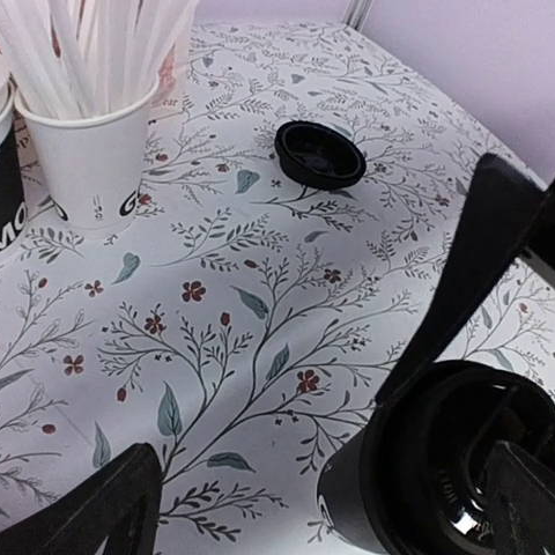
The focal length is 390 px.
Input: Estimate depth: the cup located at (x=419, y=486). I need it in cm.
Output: 10.8
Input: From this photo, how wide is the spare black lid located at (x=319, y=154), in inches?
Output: 3.4
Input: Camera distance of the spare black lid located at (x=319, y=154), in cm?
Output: 37.5
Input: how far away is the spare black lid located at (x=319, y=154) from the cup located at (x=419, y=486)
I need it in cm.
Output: 32.5
